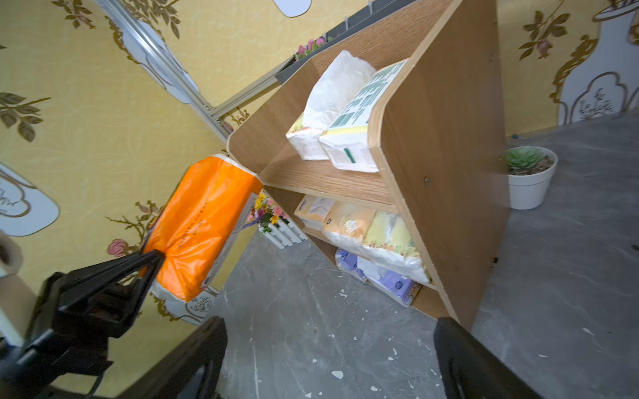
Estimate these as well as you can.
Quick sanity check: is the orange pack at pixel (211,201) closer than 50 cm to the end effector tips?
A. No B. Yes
B

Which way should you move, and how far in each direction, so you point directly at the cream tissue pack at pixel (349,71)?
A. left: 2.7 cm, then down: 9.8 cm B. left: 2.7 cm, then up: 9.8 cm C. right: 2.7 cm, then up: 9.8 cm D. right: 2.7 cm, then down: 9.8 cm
C

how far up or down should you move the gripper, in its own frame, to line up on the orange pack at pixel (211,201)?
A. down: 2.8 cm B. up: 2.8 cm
A

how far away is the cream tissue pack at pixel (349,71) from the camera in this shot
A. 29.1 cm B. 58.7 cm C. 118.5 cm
A

